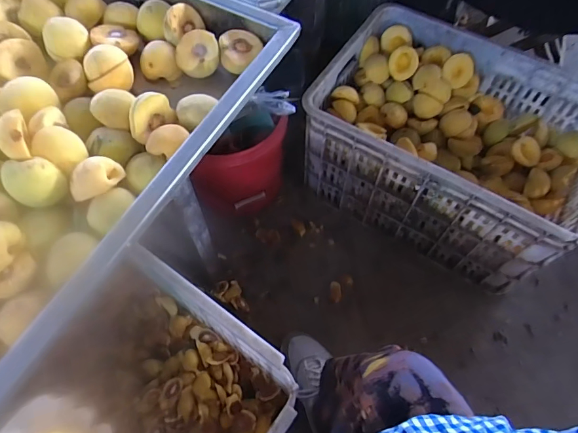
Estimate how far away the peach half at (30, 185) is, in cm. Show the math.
Edges: (1, 182), (68, 182)
Real size ≈ 7.2 cm
Apparent size = 68 − 1 = 67 px
Focal length ≈ 390 px
Distance = focal length × real size / apparent size = 390 × 7.2 / 67 = 41.9 cm
